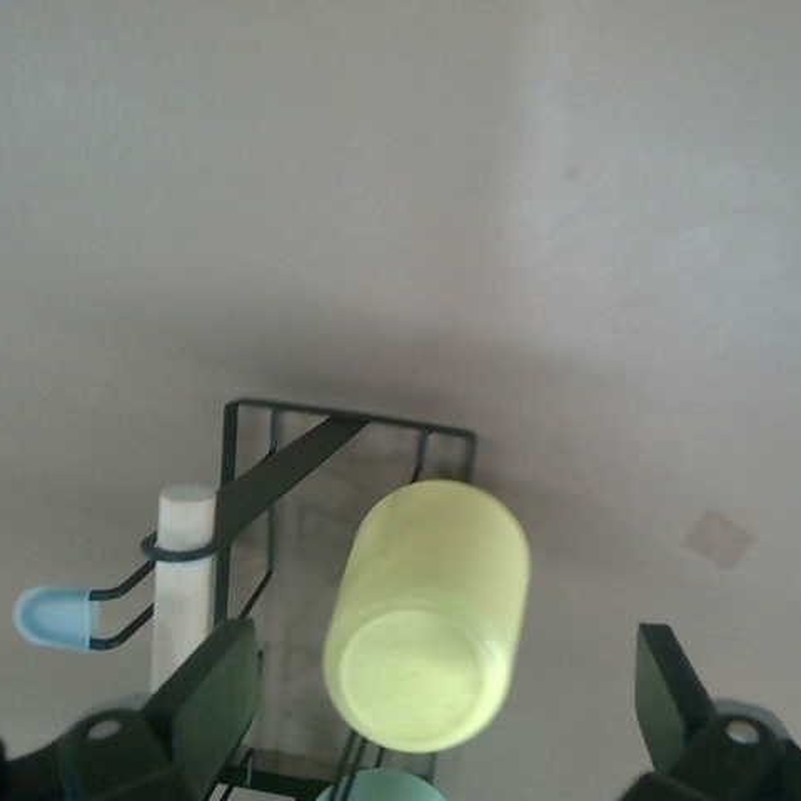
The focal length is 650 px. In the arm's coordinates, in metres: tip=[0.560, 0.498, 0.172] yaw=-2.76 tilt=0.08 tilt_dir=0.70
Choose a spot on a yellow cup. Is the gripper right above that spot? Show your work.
Yellow cup: at (431, 614)
Going straight down, the gripper lands at: (469, 581)
Gap right in the picture ≈ -0.010 m
Gap up in the picture ≈ -0.004 m
Picture right, in the arm's axes = (cos(yaw), sin(yaw)) = (cos(-2.76), sin(-2.76)) = (-0.928, -0.372)
Picture up, in the arm's axes = (-sin(yaw), cos(yaw)) = (0.372, -0.928)
Move = gap right × picture right + gap up × picture up = -0.010 × (-0.928, -0.372) + (-0.004) × (0.372, -0.928) = (0.008, 0.007) m
New position = tip + move = (0.560, 0.498) + (0.008, 0.007) = (0.568, 0.505) m
Length of the move = √(0.008² + 0.007²) = 0.011 m
Lined up (within 0.02 m)? 0.011 < 0.02, so yes
